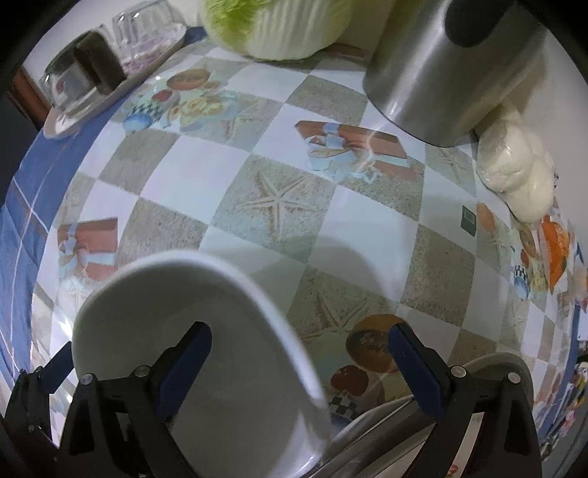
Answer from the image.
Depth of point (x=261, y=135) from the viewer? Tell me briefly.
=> Close to 5.9 in.
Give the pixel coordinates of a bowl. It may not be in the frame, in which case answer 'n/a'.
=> (x=245, y=355)
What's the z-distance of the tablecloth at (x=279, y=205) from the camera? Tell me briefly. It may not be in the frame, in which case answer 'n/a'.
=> I'd estimate 5.6 in.
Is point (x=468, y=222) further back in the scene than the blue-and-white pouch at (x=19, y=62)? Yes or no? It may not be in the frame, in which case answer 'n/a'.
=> n/a
